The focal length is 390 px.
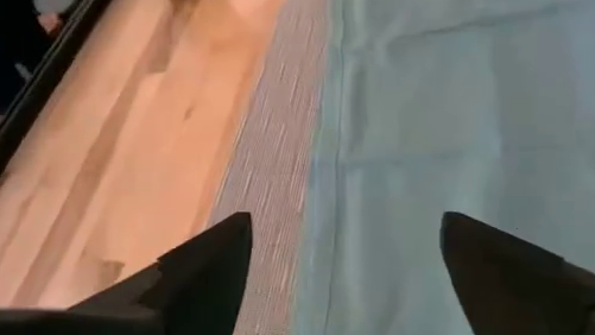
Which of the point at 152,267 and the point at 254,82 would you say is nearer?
the point at 152,267

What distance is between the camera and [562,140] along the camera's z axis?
22.9 cm

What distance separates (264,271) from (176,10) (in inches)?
13.31

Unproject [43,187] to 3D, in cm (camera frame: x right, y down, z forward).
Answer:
(-23.7, 1.8, 36.6)

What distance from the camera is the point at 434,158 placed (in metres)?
0.251

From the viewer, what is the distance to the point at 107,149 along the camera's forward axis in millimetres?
363

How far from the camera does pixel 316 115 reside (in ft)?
0.987

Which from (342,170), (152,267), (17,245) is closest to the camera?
(152,267)

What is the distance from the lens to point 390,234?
23.6 centimetres

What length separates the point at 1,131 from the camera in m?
0.413

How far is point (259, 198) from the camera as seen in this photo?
280mm

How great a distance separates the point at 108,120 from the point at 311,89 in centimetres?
21.0

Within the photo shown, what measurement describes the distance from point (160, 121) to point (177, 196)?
0.088 m

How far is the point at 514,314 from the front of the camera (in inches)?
2.88

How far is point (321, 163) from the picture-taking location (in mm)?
278

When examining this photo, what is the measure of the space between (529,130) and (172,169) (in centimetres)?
26.7

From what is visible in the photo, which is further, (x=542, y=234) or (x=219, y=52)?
(x=219, y=52)

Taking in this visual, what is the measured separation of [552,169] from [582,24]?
12.3 cm

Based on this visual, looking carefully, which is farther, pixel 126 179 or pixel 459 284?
pixel 126 179

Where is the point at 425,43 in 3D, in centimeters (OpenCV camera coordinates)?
(10.3, -9.9, 30.1)

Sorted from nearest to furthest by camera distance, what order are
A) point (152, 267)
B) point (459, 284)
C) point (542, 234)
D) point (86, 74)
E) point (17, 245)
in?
1. point (152, 267)
2. point (459, 284)
3. point (542, 234)
4. point (17, 245)
5. point (86, 74)

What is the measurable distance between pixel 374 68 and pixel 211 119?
145 mm

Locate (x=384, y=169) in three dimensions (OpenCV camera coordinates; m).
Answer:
(0.059, 0.001, 0.259)
